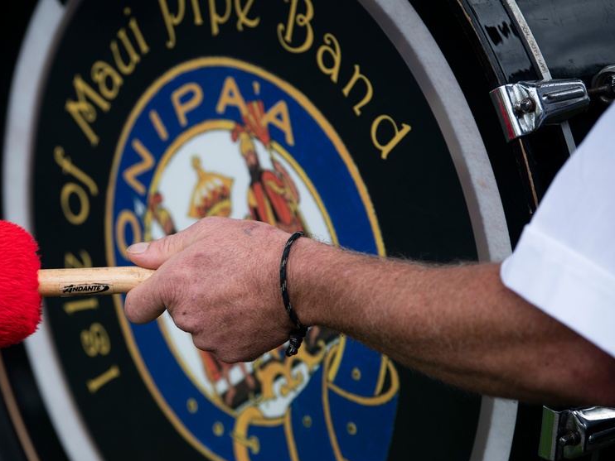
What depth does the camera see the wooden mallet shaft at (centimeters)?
Roughly 88.5 centimeters.
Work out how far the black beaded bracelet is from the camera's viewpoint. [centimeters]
Roughly 82.7 centimeters.
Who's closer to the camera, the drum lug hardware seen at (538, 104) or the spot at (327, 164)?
The drum lug hardware seen at (538, 104).
